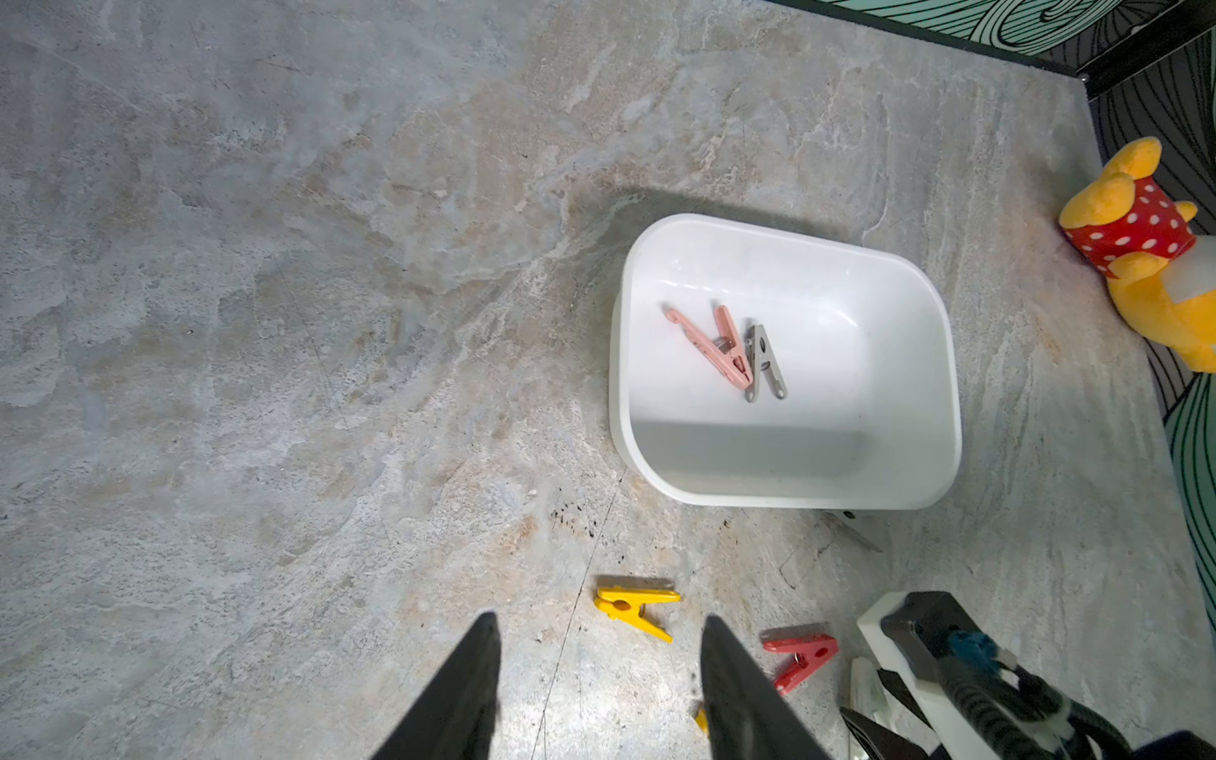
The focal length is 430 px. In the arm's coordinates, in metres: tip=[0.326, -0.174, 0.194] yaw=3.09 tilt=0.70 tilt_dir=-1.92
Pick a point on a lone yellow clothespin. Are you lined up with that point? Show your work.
Lone yellow clothespin: pixel (635, 609)
Going straight down, the gripper lands at: (528, 532)
Gap right in the image ≈ 0.067 m
Gap up in the image ≈ -0.046 m
Image right, in the arm's axes = (cos(yaw), sin(yaw)) = (cos(3.09), sin(3.09)) = (-0.999, 0.052)
Image up, in the arm's axes = (-sin(yaw), cos(yaw)) = (-0.052, -0.999)
Move = gap right * image right + gap up * image up = 0.067 * (-0.999, 0.052) + (-0.046) * (-0.052, -0.999) = (-0.065, 0.049) m
Goal = tip + move = (0.326, -0.174) + (-0.065, 0.049) = (0.261, -0.125) m
Distance to move = sqrt((-0.065)^2 + 0.049^2) = 0.081 m
Lined up (within 0.02 m)? 0.081 >= 0.02, so no
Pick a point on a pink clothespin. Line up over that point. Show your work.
Pink clothespin: pixel (709, 346)
Going straight down, the gripper lands at: (528, 532)
Gap right in the image ≈ 0.125 m
Gap up in the image ≈ 0.121 m
Image right, in the arm's axes = (cos(yaw), sin(yaw)) = (cos(3.09), sin(3.09)) = (-0.999, 0.052)
Image up, in the arm's axes = (-sin(yaw), cos(yaw)) = (-0.052, -0.999)
Move = gap right * image right + gap up * image up = 0.125 * (-0.999, 0.052) + 0.121 * (-0.052, -0.999) = (-0.131, -0.114) m
Goal = tip + move = (0.326, -0.174) + (-0.131, -0.114) = (0.195, -0.288) m
Distance to move = sqrt((-0.131)^2 + (-0.114)^2) = 0.174 m
Lined up already (within 0.02 m)? 0.174 >= 0.02, so no
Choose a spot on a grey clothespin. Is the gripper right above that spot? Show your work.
Grey clothespin: pixel (766, 361)
Going straight down, the gripper lands at: (528, 532)
Gap right in the image ≈ 0.177 m
Gap up in the image ≈ 0.114 m
Image right, in the arm's axes = (cos(yaw), sin(yaw)) = (cos(3.09), sin(3.09)) = (-0.999, 0.052)
Image up, in the arm's axes = (-sin(yaw), cos(yaw)) = (-0.052, -0.999)
Move = gap right * image right + gap up * image up = 0.177 * (-0.999, 0.052) + 0.114 * (-0.052, -0.999) = (-0.183, -0.105) m
Goal = tip + move = (0.326, -0.174) + (-0.183, -0.105) = (0.143, -0.279) m
Distance to move = sqrt((-0.183)^2 + (-0.105)^2) = 0.211 m
Lined up (within 0.02 m)? 0.211 >= 0.02, so no
